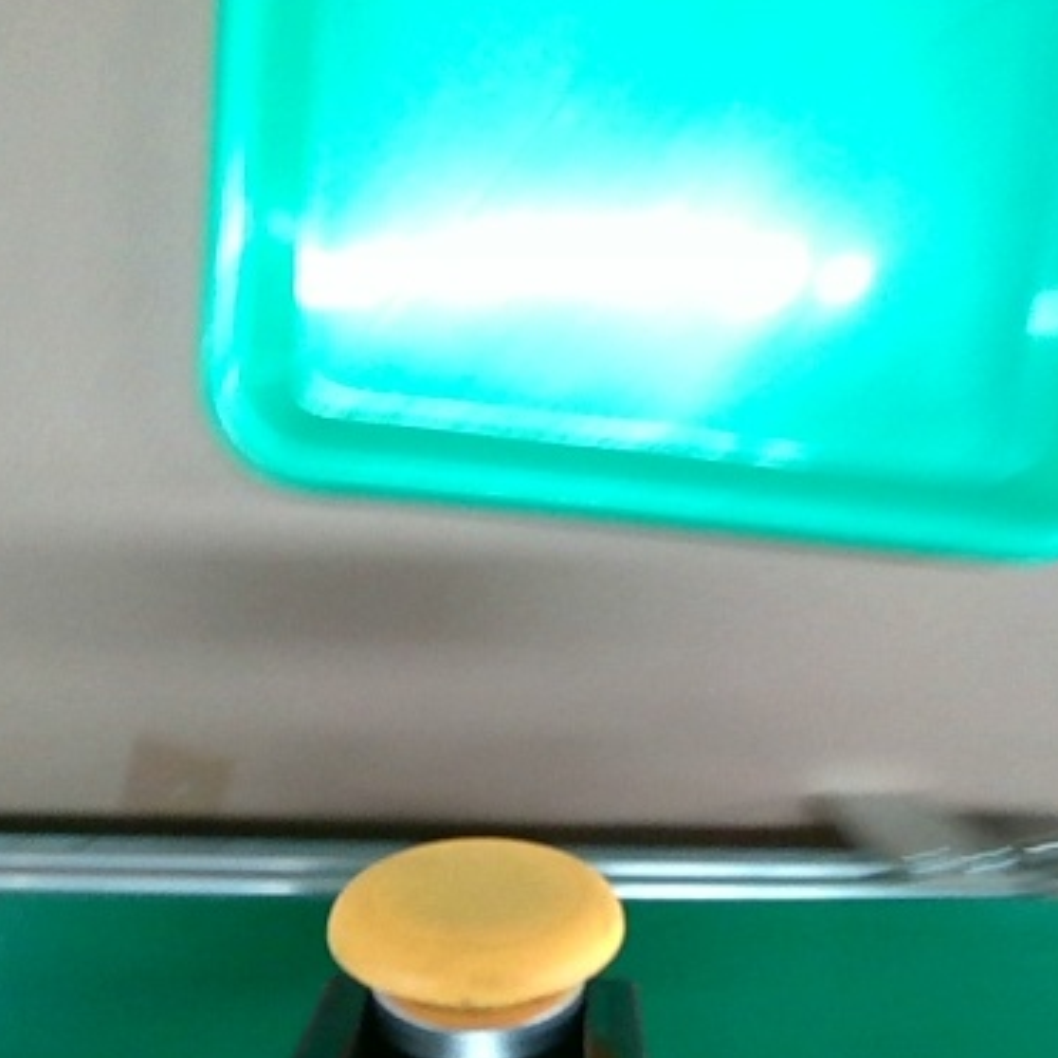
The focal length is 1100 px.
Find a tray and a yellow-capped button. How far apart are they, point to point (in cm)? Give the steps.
Tray: pixel (752, 246), depth ~ 30.2 cm
Yellow-capped button: pixel (473, 928), depth ~ 14.4 cm
Difference across the image ~ 16.1 cm
Depth difference = 30.2 - 14.4 = 15.8 cm
Total distance = sqrt(difference across the image**2 + depth difference**2) = sqrt(16.1**2 + 15.8**2) = 22.6 cm
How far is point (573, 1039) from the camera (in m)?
0.142
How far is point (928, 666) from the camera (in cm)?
32.9
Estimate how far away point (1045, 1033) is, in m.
0.280
